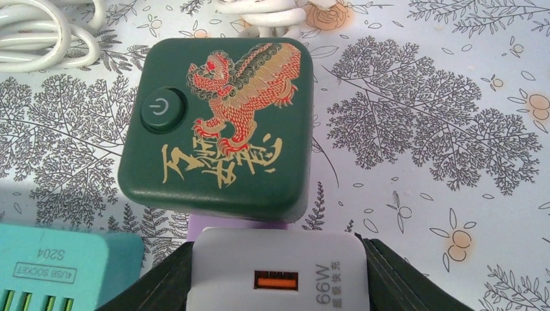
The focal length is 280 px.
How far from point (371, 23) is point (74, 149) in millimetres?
218

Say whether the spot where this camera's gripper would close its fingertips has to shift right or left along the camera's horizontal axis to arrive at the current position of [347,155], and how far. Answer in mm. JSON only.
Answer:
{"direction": "right", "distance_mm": 41}

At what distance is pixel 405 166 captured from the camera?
16.2cm

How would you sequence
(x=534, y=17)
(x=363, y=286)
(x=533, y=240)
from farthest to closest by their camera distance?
(x=534, y=17) > (x=533, y=240) > (x=363, y=286)

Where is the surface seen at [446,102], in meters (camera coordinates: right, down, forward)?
(0.105, -0.034, 0.170)

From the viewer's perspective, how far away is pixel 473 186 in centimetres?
15.5

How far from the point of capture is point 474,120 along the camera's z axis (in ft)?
0.54

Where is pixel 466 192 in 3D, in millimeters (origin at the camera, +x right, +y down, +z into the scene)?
(107, 19, 155)

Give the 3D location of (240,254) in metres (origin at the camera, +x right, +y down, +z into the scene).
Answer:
(-0.010, 0.028, 0.079)

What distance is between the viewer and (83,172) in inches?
7.08

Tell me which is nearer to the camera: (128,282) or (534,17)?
(128,282)

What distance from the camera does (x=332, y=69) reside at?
0.18 metres

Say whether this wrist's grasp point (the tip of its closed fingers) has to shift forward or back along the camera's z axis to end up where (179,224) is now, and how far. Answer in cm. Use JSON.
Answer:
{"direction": "forward", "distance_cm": 6.9}

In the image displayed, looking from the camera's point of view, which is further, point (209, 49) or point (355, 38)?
point (355, 38)

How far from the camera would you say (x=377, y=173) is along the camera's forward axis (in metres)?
0.16

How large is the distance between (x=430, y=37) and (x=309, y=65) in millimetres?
142

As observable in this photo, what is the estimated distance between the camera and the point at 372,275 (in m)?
0.08

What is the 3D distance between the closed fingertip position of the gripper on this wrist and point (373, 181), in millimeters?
88

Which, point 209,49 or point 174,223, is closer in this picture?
point 209,49

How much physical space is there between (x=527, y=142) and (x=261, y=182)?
0.17m

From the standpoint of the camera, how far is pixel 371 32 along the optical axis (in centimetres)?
18.7

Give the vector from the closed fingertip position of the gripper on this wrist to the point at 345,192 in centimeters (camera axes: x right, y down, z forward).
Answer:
(3.8, -1.4, 6.6)

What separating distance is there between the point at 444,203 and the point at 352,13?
0.14 meters

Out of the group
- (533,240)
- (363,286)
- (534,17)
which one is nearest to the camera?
(363,286)

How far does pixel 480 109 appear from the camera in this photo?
0.545ft

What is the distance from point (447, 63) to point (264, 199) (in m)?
0.17

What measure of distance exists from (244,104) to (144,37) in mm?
167
